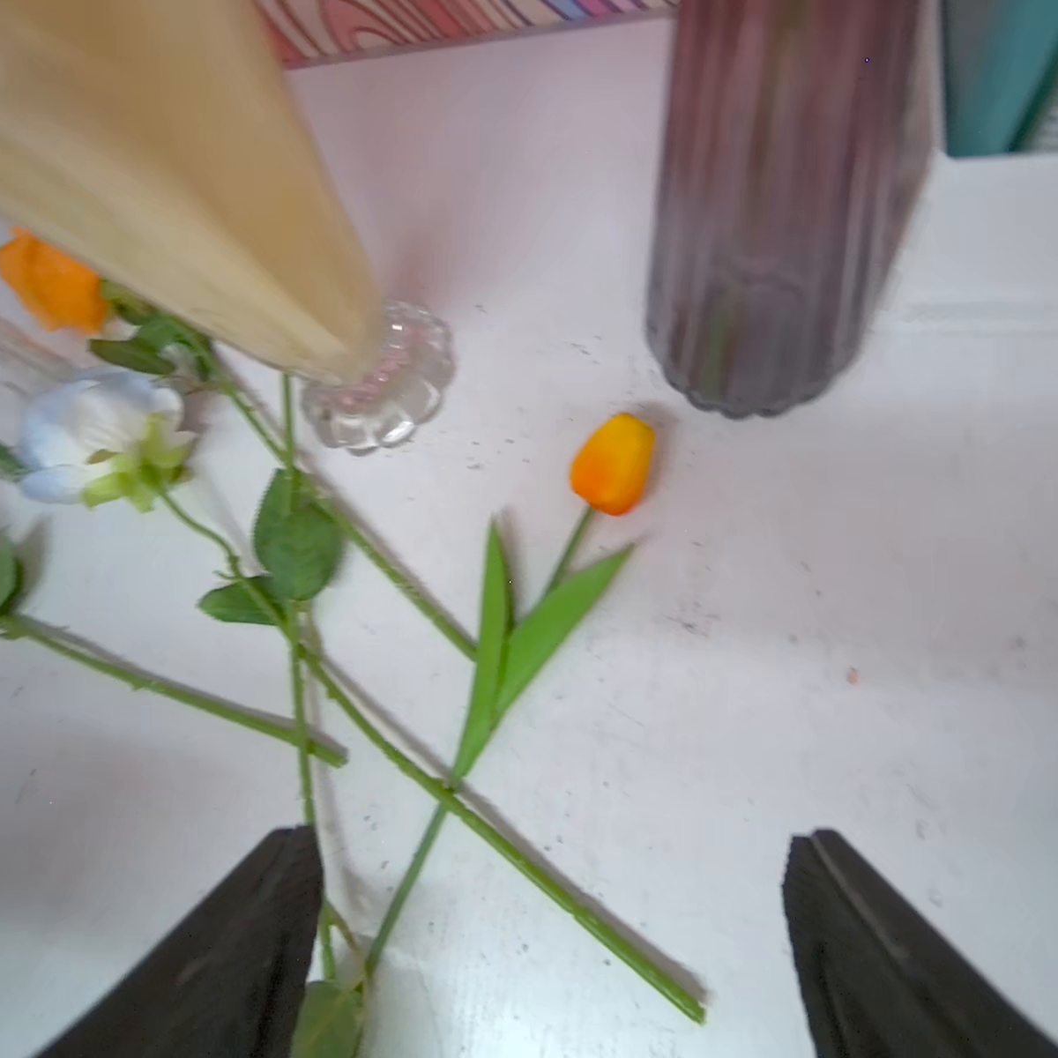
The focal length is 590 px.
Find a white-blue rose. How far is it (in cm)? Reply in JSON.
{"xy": [108, 446], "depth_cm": 31.8}
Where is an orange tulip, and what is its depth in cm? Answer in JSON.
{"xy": [613, 465], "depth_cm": 27.1}
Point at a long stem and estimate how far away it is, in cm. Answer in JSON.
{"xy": [13, 622], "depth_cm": 34.9}
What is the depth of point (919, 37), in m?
0.17
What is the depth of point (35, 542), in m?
0.37
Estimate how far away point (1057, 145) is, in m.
0.23
